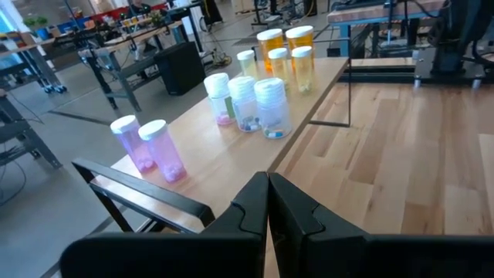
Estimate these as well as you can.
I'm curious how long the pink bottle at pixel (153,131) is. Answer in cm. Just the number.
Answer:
6.3
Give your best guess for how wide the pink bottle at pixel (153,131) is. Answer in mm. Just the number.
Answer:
23
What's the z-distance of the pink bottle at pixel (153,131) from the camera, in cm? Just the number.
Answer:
23.0
